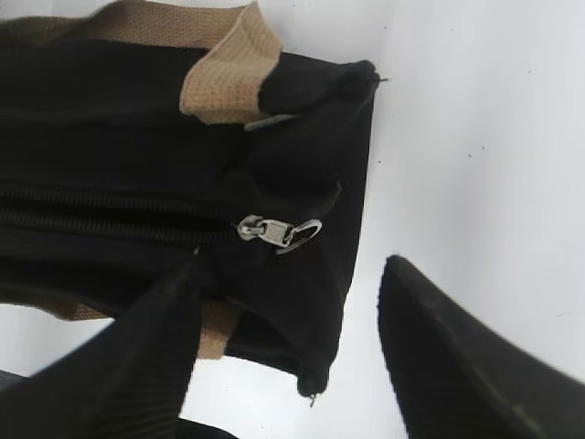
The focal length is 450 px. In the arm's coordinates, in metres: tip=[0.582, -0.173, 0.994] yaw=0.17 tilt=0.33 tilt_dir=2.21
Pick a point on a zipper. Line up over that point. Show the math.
Zipper: at (279, 230)
Going straight down, the gripper lands at: (309, 246)
Error right in the image ≈ -0.009 m
Error up in the image ≈ 0.010 m
Image right, in the arm's axes = (cos(yaw), sin(yaw)) = (cos(0.17), sin(0.17)) = (0.986, 0.169)
Image up, in the arm's axes = (-sin(yaw), cos(yaw)) = (-0.169, 0.986)
Move = error right · image right + error up · image up = -0.009 · (0.986, 0.169) + 0.010 · (-0.169, 0.986) = (-0.011, 0.008) m
Target = tip + move = (0.582, -0.173) + (-0.011, 0.008) = (0.571, -0.165) m
Length of the move = √((-0.011)² + 0.008²) = 0.014 m
Lined up before the move (within 0.02 m)? 0.014 < 0.02, so yes
